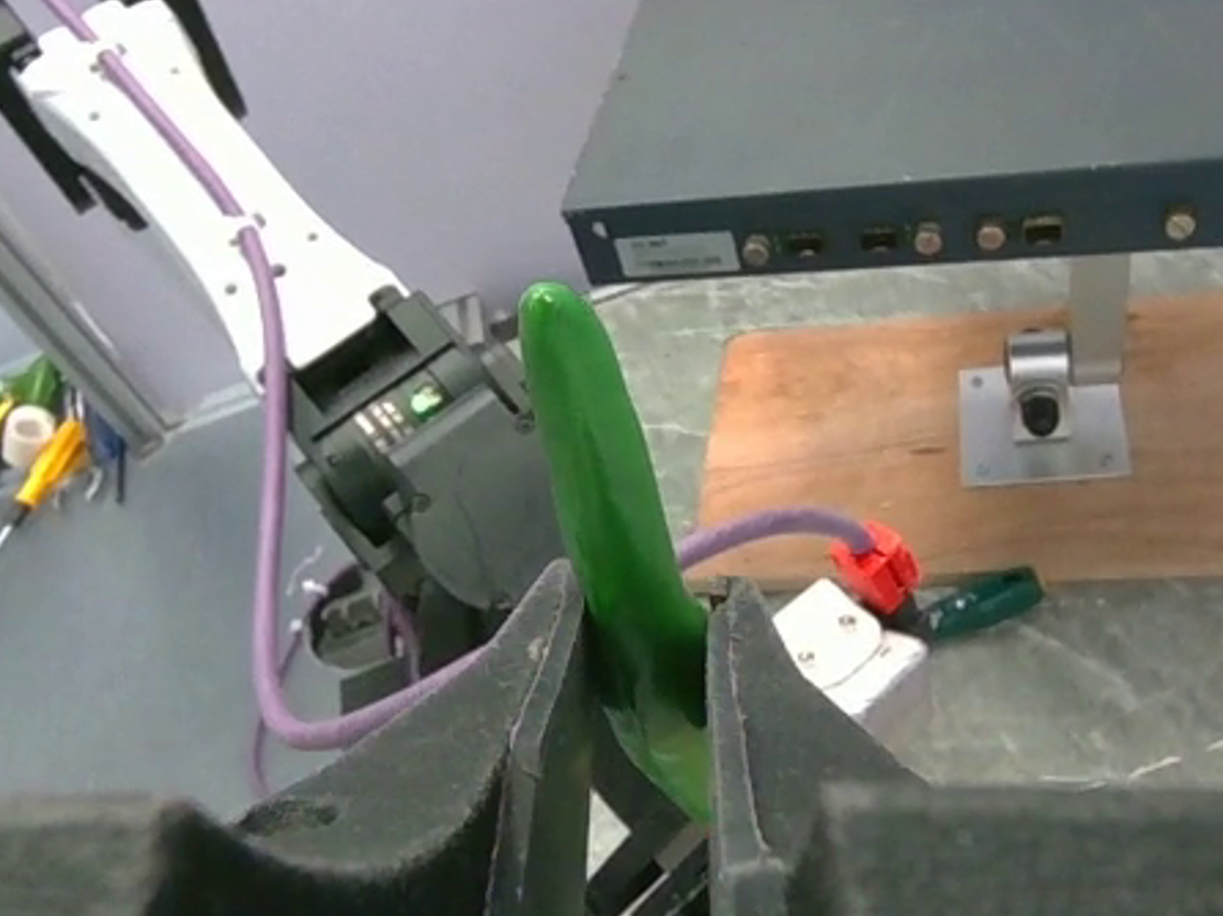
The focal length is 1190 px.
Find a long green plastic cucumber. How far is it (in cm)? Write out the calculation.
Location: (645, 615)
Endpoints: (571, 564), (671, 542)
Apparent span = sqrt((671 - 571)^2 + (564 - 542)^2) = 102 px
True span ≈ 1.0 cm
Distance from the camera = focal length * true span / apparent span = 1190 * 1.0 / 102 = 11.7 cm
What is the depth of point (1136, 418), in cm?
73.7
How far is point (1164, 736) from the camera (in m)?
0.614
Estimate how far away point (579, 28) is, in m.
0.861
